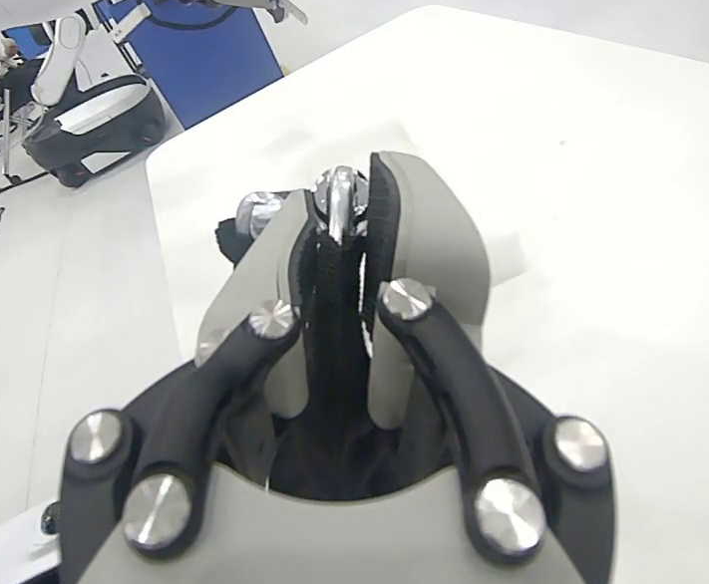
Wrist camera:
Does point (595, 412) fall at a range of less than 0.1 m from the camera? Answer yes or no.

No

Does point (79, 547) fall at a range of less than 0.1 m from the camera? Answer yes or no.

Yes

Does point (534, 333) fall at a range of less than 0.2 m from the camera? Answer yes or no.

No

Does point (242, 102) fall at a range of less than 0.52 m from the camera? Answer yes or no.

No

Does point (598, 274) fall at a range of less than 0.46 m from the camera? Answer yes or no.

Yes

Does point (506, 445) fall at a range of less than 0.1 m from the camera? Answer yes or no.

Yes

